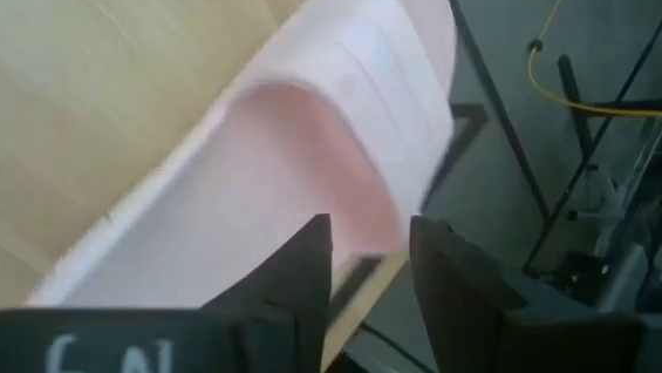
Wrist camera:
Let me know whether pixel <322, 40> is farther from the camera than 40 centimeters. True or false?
False.
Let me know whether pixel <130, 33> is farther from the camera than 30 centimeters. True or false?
False.
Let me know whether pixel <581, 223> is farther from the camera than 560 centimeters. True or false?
False.
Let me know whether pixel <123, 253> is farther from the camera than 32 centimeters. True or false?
False.
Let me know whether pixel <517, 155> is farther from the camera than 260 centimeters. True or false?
False.
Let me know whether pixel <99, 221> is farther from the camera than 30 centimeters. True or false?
False.
